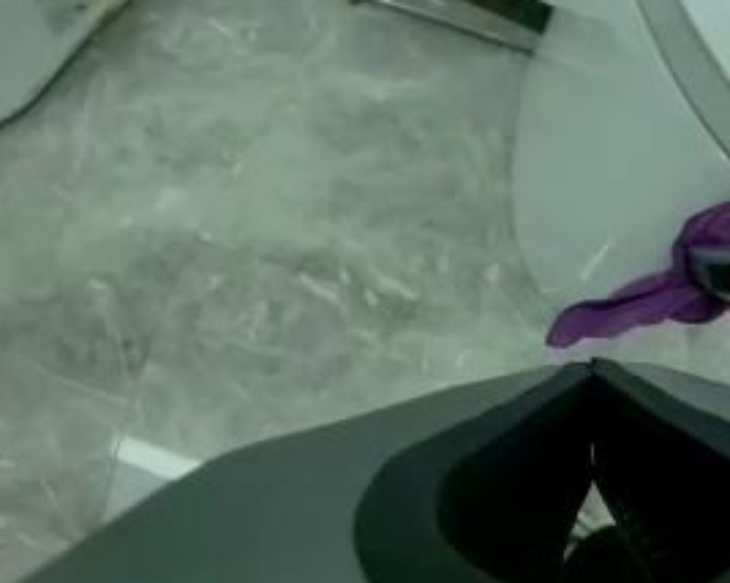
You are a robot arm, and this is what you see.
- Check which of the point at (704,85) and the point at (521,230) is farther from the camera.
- the point at (521,230)
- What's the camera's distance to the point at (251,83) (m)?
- about 0.730 m
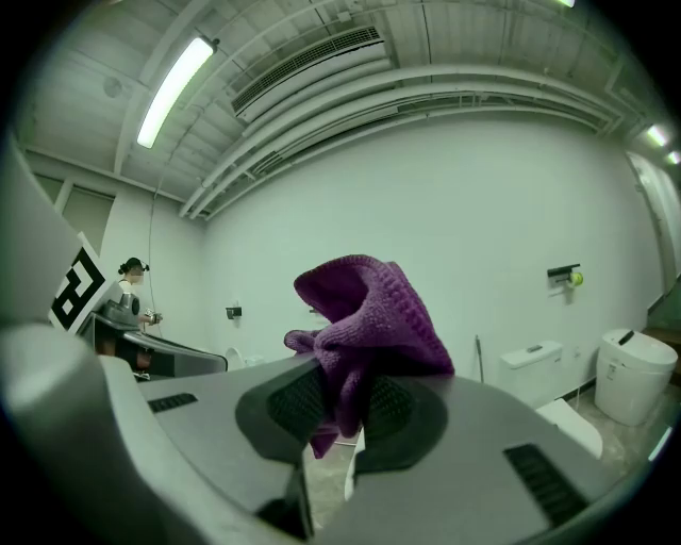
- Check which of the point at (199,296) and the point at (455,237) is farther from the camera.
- the point at (199,296)
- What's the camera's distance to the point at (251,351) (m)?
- about 1.486 m
